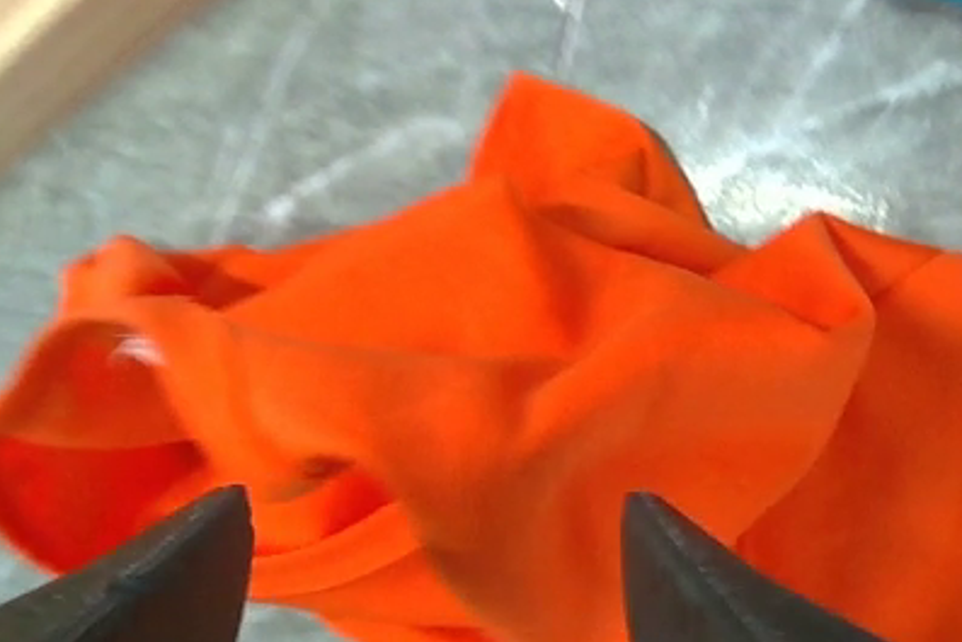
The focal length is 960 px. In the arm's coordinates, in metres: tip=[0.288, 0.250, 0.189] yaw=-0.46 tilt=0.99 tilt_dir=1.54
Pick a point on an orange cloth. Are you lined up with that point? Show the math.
Orange cloth: at (955, 449)
Where the gripper would land if lowered straight down: (447, 509)
Error right in the image ≈ 0.059 m
Error up in the image ≈ 0.004 m
Image right, in the arm's axes = (cos(yaw), sin(yaw)) = (cos(-0.46), sin(-0.46)) = (0.896, -0.444)
Image up, in the arm's axes = (-sin(yaw), cos(yaw)) = (0.444, 0.896)
Move = error right · image right + error up · image up = 0.059 · (0.896, -0.444) + 0.004 · (0.444, 0.896) = (0.055, -0.023) m
Target = tip + move = (0.288, 0.250) + (0.055, -0.023) = (0.343, 0.227) m
Length of the move = √(0.055² + (-0.023)²) = 0.060 m
Lined up (within 0.02 m)? 0.060 ≥ 0.02, so no
